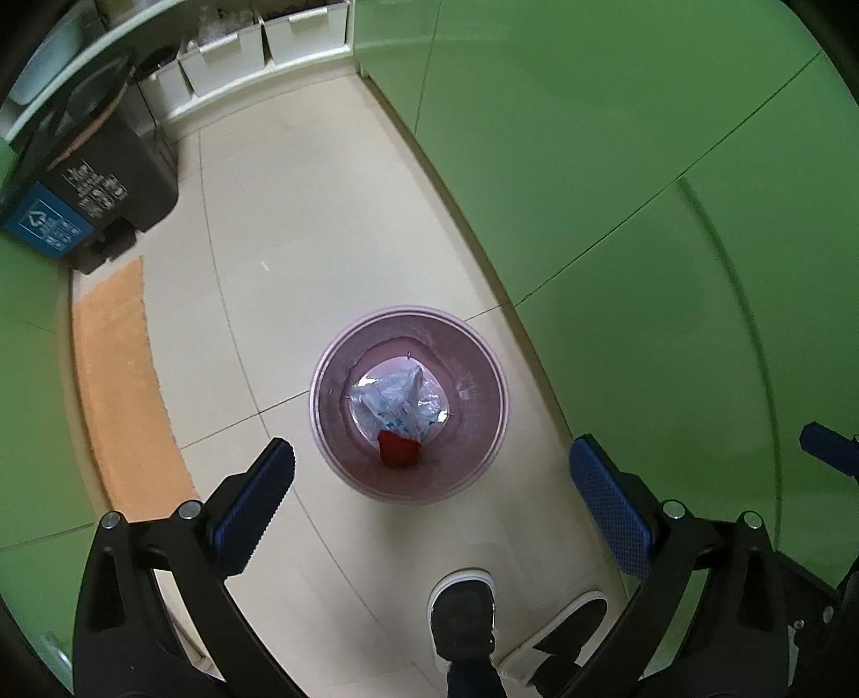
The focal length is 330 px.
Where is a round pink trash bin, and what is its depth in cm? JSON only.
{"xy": [460, 451], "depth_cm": 40.4}
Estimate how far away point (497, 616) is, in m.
0.480
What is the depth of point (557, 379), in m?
0.494
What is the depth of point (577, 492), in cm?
54.5
